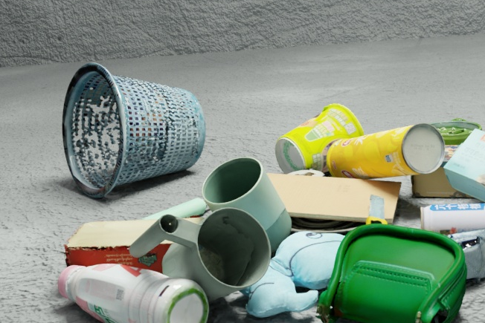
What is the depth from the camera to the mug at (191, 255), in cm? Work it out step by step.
Opposite edges: (129, 252), (271, 252)
Actual size across the view ≈ 14.8 cm
Size in pixels = 271 − 129 = 142 px
Focal length ≈ 680 px
Depth = focal length × actual size / size in pixels = 680 × 14.8 / 142 = 70.9 cm
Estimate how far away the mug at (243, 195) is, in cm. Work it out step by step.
Opposite edges: (208, 175), (290, 233)
Actual size across the view ≈ 12.6 cm
Size in pixels = √((290 − 208)² + (233 − 175)²) = 100 px
Depth = focal length × actual size / size in pixels = 680 × 12.6 / 100 = 85.7 cm
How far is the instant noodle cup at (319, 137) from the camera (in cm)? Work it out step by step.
Opposite edges: (280, 168), (356, 117)
Actual size across the view ≈ 15.4 cm
Size in pixels = √((356 − 280)² + (168 − 117)²) = 92 px
Depth = focal length × actual size / size in pixels = 680 × 15.4 / 92 = 113.8 cm
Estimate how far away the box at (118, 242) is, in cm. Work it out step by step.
Opposite edges: (68, 239), (170, 247)
Actual size across the view ≈ 12.4 cm
Size in pixels = √((170 − 68)² + (247 − 239)²) = 102 px
Depth = focal length × actual size / size in pixels = 680 × 12.4 / 102 = 82.7 cm
